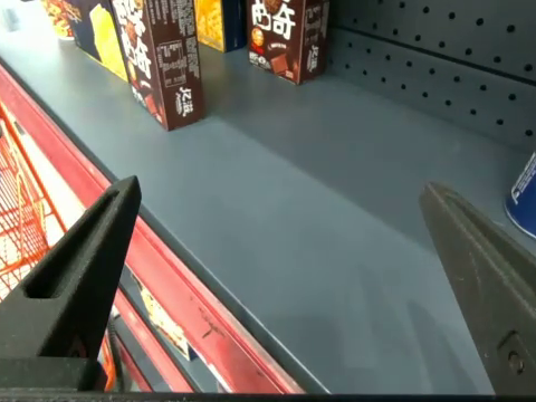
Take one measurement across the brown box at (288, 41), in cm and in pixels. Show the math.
Actual size ≈ 9.1 cm
Edge pixels: (249, 41), (325, 41)
Size in pixels = 325 - 249 = 76 px
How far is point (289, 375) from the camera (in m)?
0.199
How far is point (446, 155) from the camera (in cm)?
32.8
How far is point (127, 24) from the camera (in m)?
0.314
